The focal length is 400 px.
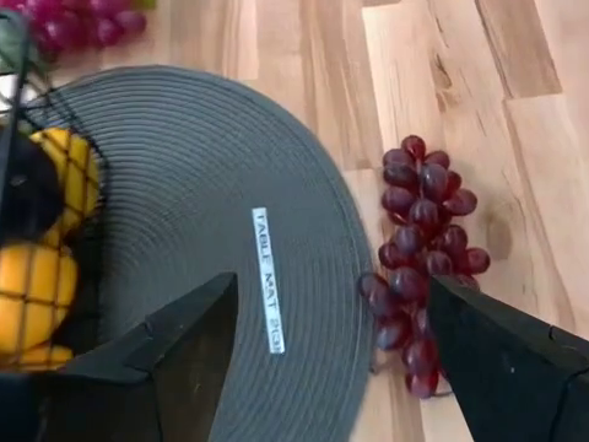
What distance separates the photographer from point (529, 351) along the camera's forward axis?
0.215 feet

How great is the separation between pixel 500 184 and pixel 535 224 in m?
0.03

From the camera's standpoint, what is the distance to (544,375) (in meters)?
0.06

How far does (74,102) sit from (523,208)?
0.35m

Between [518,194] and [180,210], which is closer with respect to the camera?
[518,194]

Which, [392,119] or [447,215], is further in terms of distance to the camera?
[392,119]

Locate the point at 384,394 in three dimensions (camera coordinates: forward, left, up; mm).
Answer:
(231, -53, -103)

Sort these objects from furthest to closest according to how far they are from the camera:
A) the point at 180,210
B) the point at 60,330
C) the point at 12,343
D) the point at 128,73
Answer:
the point at 128,73
the point at 180,210
the point at 60,330
the point at 12,343

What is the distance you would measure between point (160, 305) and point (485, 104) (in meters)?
0.26

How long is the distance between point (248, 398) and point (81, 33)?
1.015ft

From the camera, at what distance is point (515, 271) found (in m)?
0.24

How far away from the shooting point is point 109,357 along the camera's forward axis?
6.2 centimetres

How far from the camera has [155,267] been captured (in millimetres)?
275

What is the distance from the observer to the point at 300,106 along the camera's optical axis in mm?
299

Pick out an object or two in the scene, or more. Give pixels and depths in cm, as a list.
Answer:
- white label [266, 296]: 25.8 cm

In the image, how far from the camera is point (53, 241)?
0.731 feet

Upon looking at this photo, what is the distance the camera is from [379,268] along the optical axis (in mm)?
253

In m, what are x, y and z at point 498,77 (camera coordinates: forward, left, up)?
(0.283, -0.148, 0.104)
